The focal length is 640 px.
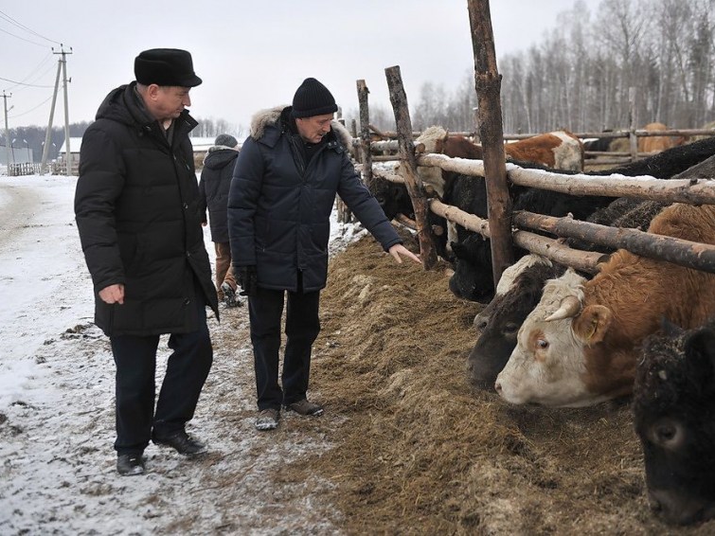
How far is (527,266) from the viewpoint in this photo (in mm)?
4879

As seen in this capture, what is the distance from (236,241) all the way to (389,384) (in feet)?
5.10

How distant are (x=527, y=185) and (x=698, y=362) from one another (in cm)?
291

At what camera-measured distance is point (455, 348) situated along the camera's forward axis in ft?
16.7

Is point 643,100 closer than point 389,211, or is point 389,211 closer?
point 389,211

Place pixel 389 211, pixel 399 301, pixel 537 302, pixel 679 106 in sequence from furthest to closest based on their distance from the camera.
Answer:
pixel 679 106, pixel 389 211, pixel 399 301, pixel 537 302

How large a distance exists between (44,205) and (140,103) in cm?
2210

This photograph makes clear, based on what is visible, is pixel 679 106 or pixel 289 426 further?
pixel 679 106

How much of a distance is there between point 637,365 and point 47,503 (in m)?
3.00

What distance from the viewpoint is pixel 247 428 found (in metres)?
4.26

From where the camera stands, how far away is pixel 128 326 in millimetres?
3516

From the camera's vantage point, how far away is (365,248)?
10.6 m

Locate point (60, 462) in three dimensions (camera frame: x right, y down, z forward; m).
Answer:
(-1.76, 1.15, 3.80)

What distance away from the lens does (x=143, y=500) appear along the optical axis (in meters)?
3.36

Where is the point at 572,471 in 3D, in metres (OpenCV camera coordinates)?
(1.07, 1.01, 3.13)

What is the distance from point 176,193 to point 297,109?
95cm

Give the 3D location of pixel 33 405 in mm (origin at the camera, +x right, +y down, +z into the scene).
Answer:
(-2362, 1006, 4689)

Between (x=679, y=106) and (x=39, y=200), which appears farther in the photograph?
(x=679, y=106)

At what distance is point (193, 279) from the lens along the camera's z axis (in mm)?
3815

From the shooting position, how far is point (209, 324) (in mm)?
7139

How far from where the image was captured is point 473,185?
7456mm

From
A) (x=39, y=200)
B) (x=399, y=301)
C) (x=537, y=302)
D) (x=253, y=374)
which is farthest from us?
(x=39, y=200)

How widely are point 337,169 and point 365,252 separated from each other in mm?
5993
